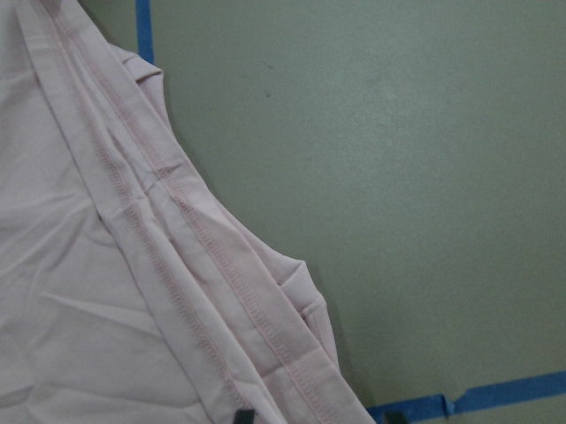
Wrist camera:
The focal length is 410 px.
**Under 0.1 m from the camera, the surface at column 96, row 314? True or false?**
false

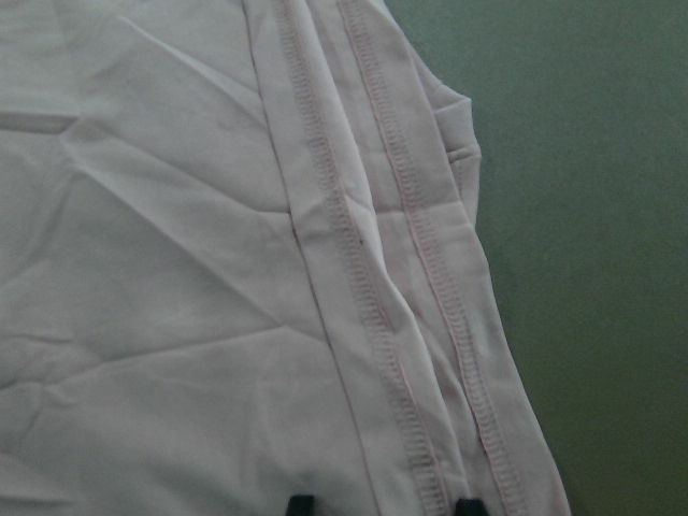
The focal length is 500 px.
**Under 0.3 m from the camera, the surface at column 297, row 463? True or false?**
true

